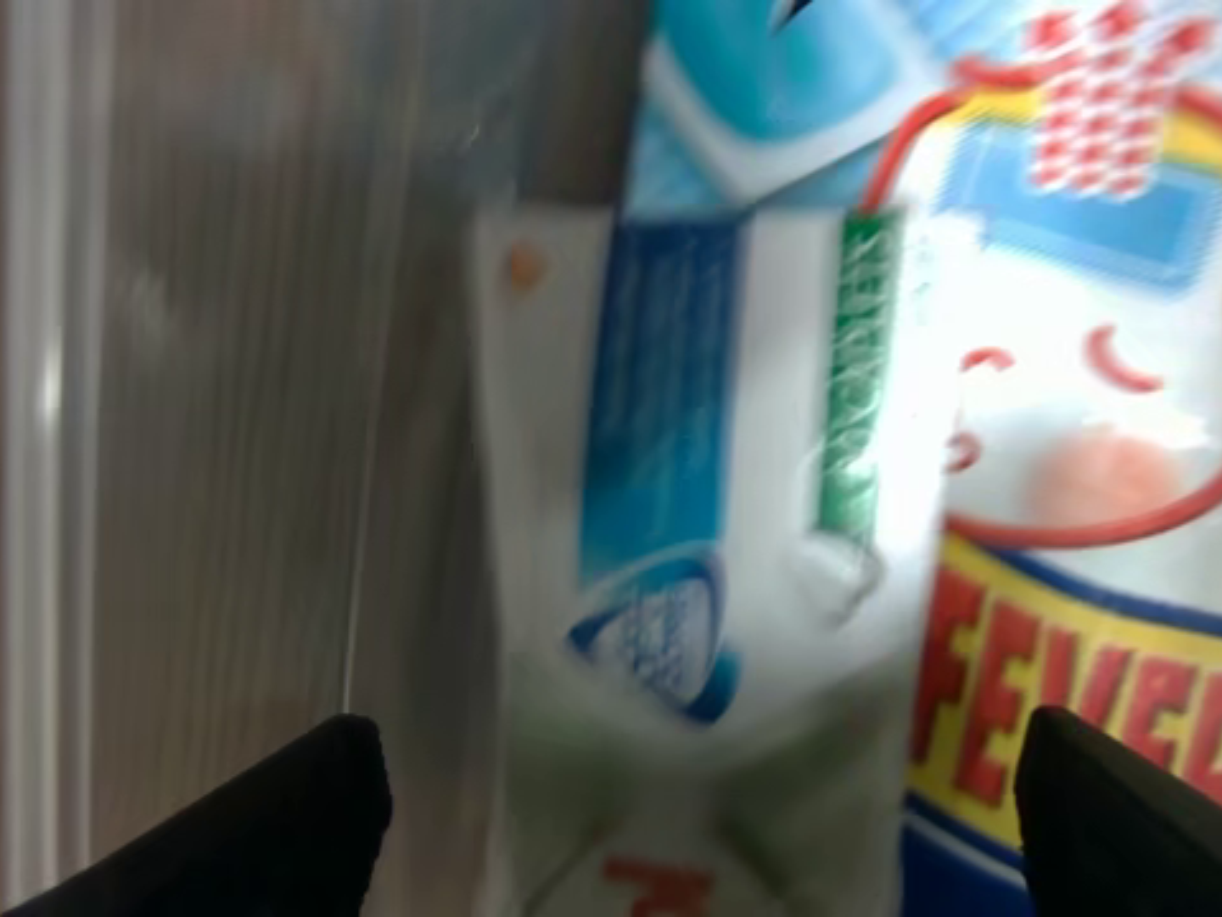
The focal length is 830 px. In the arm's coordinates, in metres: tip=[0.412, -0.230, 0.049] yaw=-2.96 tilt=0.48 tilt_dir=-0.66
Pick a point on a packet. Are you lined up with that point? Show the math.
Packet: at (1210, 156)
Where the gripper would land: (777, 620)
Offset right in the image ≈ 0.054 m
Offset up in the image ≈ 0.067 m
Image right, in the arm's axes = (cos(yaw), sin(yaw)) = (cos(-2.96), sin(-2.96)) = (-0.984, -0.181)
Image up, in the arm's axes = (-sin(yaw), cos(yaw)) = (0.181, -0.984)
Move = offset right · image right + offset up · image up = 0.054 · (-0.984, -0.181) + 0.067 · (0.181, -0.984) = (-0.041, -0.076) m
Target = tip + move = (0.412, -0.230) + (-0.041, -0.076) = (0.371, -0.306) m
Distance to move = √((-0.041)² + (-0.076)²) = 0.086 m
Lined up (within 0.02 m)? 0.086 ≥ 0.02, so no
